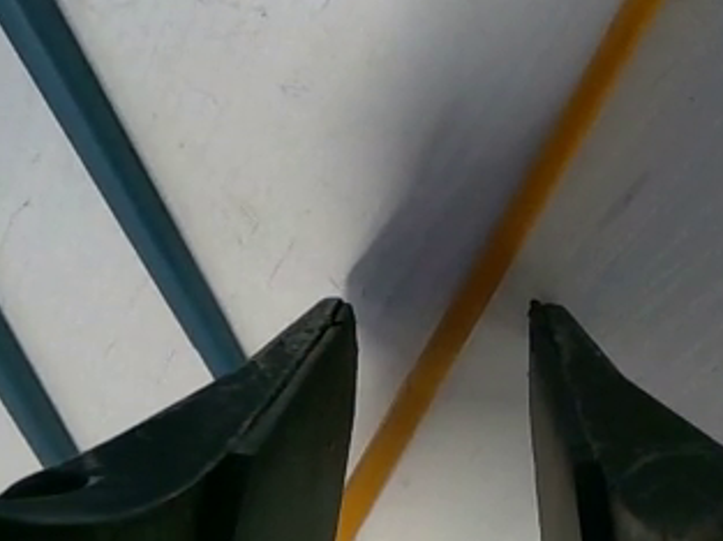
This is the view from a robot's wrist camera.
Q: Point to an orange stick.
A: (548, 165)
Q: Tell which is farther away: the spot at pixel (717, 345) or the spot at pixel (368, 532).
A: the spot at pixel (368, 532)
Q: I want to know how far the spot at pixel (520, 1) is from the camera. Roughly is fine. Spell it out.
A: twelve centimetres
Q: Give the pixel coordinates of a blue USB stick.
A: not visible
